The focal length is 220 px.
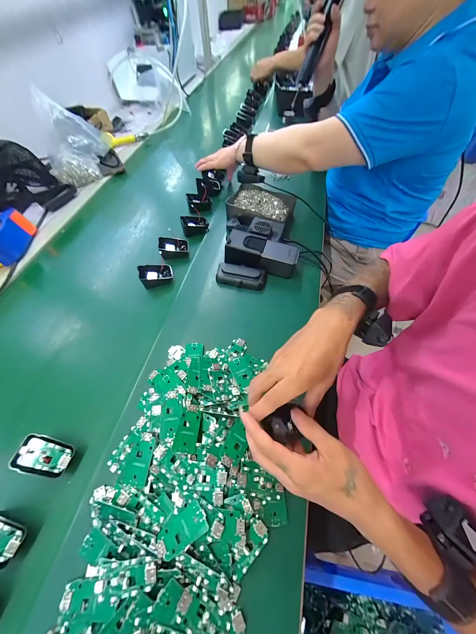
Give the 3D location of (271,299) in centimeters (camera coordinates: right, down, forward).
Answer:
(7.4, -3.7, 48.8)

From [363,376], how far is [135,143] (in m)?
1.120

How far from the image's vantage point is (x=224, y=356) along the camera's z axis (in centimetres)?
40.0

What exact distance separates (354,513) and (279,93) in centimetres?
136.7

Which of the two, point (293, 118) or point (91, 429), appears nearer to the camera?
point (91, 429)

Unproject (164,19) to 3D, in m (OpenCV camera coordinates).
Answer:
(-0.341, -1.393, 1.044)

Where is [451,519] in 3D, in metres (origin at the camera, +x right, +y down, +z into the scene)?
(0.209, 0.198, 0.218)

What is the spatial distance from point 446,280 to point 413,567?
0.291m

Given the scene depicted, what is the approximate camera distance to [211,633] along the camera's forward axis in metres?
0.236

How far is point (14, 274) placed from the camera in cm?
54.3

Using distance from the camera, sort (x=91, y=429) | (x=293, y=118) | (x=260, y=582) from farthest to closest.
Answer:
(x=293, y=118) > (x=91, y=429) > (x=260, y=582)

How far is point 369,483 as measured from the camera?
22.0cm

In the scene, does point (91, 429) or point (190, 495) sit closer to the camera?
point (190, 495)

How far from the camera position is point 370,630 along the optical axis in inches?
17.84

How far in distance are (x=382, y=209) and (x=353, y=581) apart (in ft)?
2.754

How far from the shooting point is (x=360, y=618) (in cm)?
46.2

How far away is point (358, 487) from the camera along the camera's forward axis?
218 mm

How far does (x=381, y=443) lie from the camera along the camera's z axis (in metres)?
0.371

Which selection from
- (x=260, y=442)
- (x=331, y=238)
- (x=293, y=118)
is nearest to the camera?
(x=260, y=442)

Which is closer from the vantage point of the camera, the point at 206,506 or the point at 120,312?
the point at 206,506

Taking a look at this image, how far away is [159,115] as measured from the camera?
101.6 cm

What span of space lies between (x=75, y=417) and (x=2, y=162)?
77.9 centimetres

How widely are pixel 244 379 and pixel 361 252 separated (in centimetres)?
57.1
